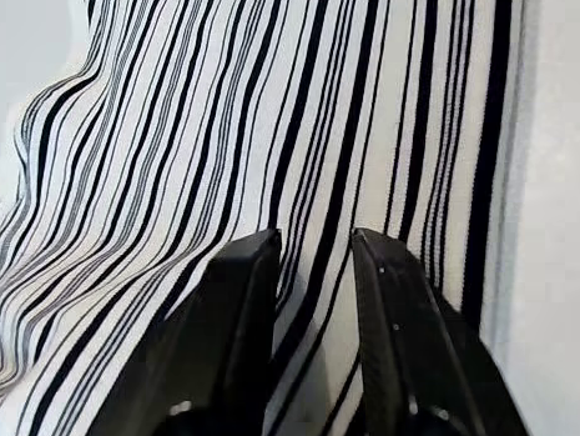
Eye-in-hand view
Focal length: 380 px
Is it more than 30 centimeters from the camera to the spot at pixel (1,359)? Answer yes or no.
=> no
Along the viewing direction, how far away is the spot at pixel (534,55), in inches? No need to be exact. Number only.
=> 4
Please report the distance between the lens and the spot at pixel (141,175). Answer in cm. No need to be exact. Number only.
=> 17
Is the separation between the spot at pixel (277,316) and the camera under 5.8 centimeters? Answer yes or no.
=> no
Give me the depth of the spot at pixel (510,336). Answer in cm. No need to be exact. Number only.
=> 8
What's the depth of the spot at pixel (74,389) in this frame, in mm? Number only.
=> 123
